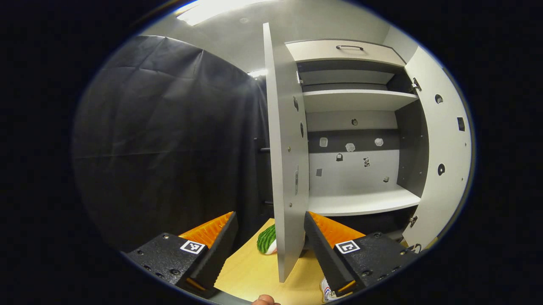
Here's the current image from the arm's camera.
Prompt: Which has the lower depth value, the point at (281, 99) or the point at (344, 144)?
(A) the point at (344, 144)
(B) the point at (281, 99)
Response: B

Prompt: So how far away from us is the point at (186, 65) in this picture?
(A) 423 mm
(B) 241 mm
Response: A

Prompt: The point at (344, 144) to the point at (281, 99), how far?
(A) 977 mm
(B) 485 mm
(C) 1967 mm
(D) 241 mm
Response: B

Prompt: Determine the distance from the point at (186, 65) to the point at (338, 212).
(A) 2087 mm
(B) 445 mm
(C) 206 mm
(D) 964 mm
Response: D

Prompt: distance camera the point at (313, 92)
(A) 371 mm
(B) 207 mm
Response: A

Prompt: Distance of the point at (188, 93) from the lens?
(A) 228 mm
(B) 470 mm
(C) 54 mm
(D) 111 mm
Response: B

